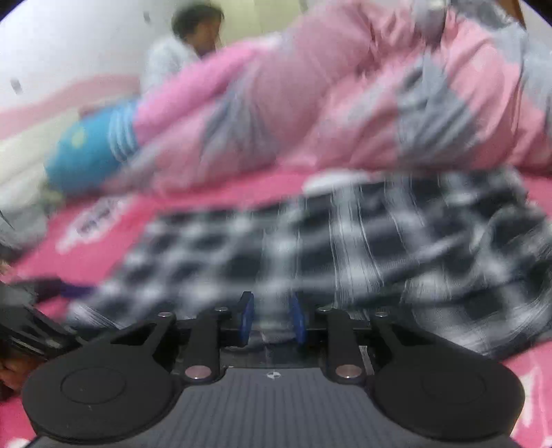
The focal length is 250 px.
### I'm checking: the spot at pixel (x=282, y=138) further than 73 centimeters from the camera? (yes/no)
No

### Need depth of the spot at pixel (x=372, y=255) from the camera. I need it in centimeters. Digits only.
24.6

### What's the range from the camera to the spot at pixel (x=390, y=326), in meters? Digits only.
0.079

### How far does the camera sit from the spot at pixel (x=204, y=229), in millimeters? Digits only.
376

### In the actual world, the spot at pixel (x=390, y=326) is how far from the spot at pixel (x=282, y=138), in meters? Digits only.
0.414

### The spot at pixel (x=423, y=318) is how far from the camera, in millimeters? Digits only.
157

